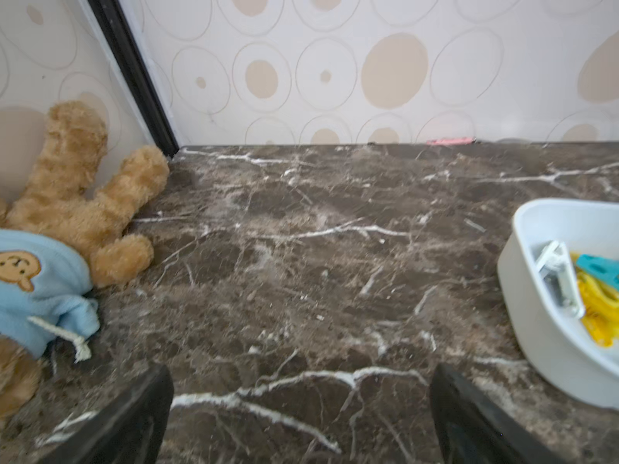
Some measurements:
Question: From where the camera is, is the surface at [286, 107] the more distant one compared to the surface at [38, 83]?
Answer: yes

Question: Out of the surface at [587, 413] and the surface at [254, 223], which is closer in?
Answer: the surface at [587, 413]

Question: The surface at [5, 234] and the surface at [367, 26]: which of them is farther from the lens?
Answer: the surface at [367, 26]

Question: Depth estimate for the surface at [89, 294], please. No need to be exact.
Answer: 28 cm

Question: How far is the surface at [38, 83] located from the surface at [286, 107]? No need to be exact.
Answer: 34 cm

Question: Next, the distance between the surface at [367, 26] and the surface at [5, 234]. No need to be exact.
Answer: 50 cm

